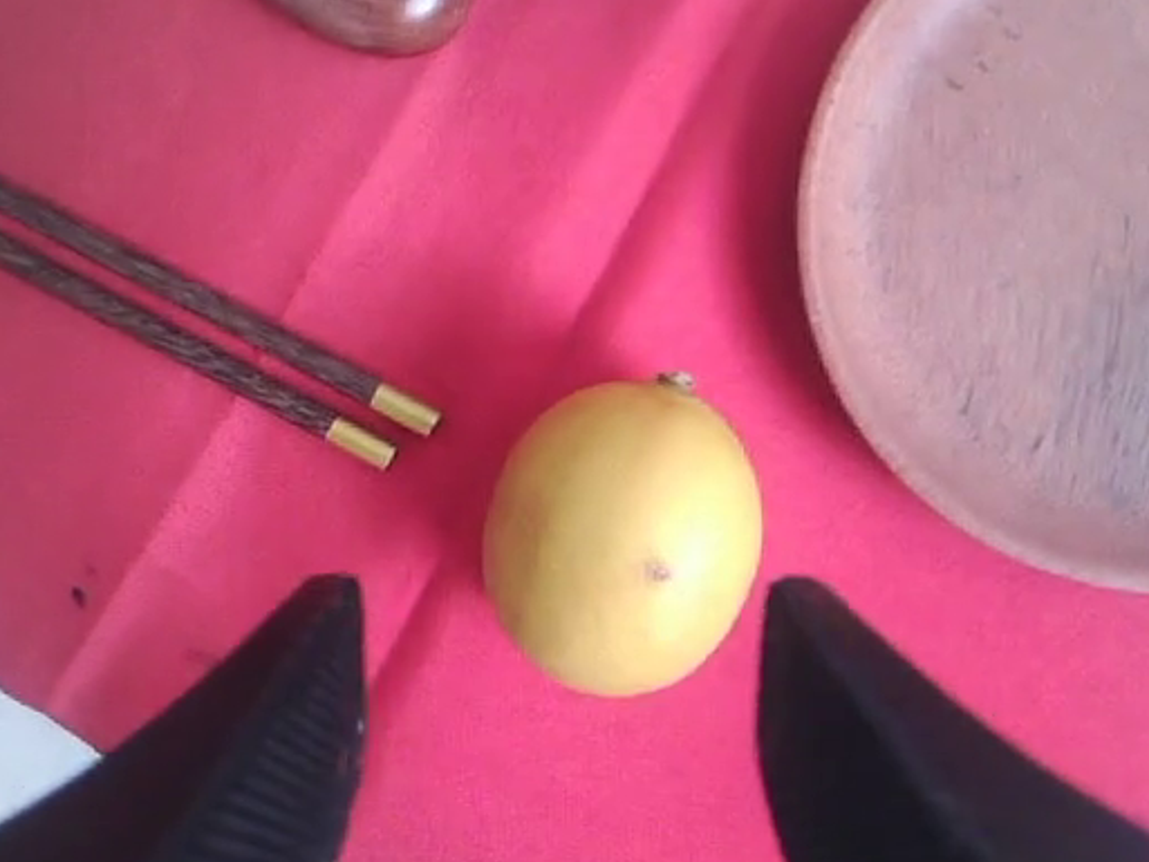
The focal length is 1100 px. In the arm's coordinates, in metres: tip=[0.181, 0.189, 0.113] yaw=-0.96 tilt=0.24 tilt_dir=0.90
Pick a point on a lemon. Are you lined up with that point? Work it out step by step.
Lemon: pixel (623, 536)
Where the gripper would land: (589, 487)
Error right in the picture: about 0.006 m
Error up in the picture: about -0.008 m
Picture right, in the arm's axes = (cos(yaw), sin(yaw)) = (cos(-0.96), sin(-0.96)) = (0.574, -0.819)
Picture up, in the arm's axes = (-sin(yaw), cos(yaw)) = (0.819, 0.574)
Move = error right * picture right + error up * picture up = 0.006 * (0.574, -0.819) + (-0.008) * (0.819, 0.574) = (-0.003, -0.010) m
Target = tip + move = (0.181, 0.189) + (-0.003, -0.010) = (0.178, 0.179) m
Distance to move = sqrt((-0.003)^2 + (-0.010)^2) = 0.010 m
Lined up (within 0.02 m)? 0.010 < 0.02, so yes
